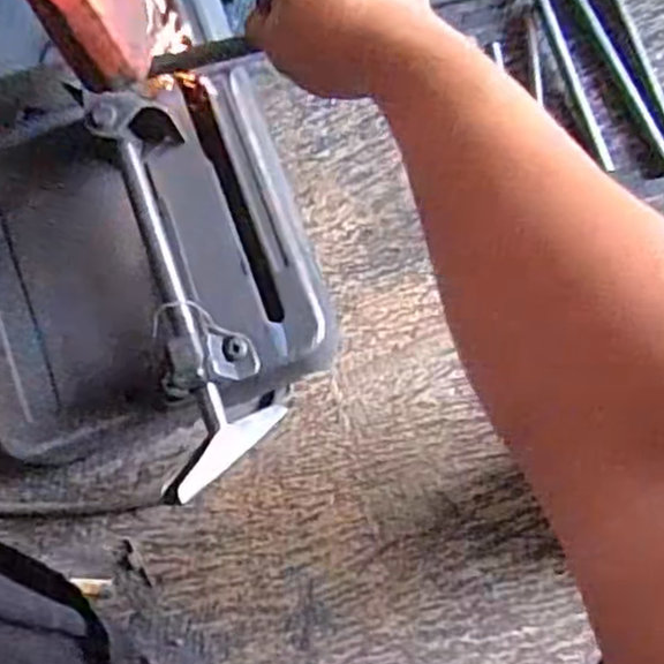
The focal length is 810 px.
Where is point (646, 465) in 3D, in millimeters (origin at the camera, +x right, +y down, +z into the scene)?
(88, 37, 223)

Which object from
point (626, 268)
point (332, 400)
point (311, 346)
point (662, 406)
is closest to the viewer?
point (662, 406)

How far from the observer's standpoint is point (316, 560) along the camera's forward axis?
64.0cm

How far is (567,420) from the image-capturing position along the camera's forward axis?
0.255m

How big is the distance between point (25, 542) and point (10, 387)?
0.141m

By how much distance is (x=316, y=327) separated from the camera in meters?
0.595

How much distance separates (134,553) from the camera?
65.1 cm

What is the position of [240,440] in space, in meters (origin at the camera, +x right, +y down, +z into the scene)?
(-0.061, 0.073, 0.548)

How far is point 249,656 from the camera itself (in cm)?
63.6

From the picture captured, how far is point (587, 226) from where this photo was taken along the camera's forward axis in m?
0.265

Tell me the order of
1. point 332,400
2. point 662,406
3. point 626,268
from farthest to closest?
1. point 332,400
2. point 626,268
3. point 662,406

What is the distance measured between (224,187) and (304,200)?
80mm

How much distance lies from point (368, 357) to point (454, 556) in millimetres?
171

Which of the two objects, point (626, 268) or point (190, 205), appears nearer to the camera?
point (626, 268)

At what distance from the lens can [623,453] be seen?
231mm

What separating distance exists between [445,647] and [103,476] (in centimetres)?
30.2

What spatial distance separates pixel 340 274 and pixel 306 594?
0.256 metres

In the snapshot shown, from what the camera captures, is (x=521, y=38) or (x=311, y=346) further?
(x=521, y=38)

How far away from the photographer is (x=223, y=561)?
647 millimetres

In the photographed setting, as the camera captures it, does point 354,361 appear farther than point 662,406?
Yes

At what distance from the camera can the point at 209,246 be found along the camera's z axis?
0.631m

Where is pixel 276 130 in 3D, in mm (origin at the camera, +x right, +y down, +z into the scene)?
(-47, -170, 683)
